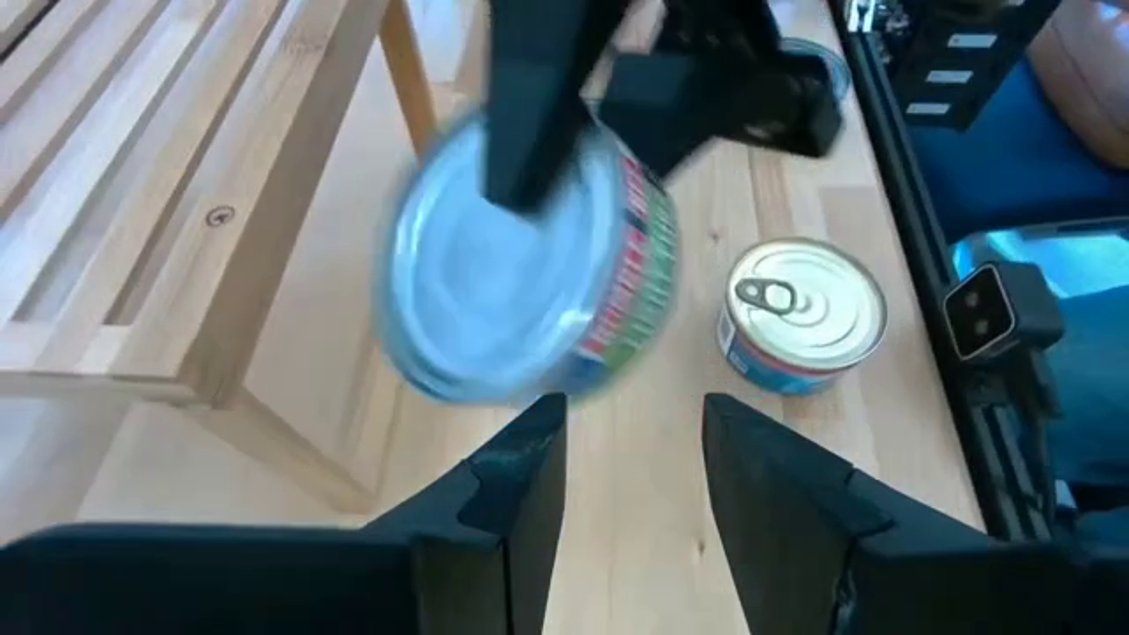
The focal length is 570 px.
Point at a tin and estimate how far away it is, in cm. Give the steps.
Position in the image: (801, 320)
Endpoints: (726, 299), (880, 337)
Apparent size = √((880 − 726)² + (337 − 299)²) = 159 px
Actual size ≈ 8.1 cm
Depth = focal length × actual size / apparent size = 570 × 8.1 / 159 = 29.0 cm
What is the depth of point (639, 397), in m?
0.325
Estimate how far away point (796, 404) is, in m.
0.322
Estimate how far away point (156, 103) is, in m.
0.211
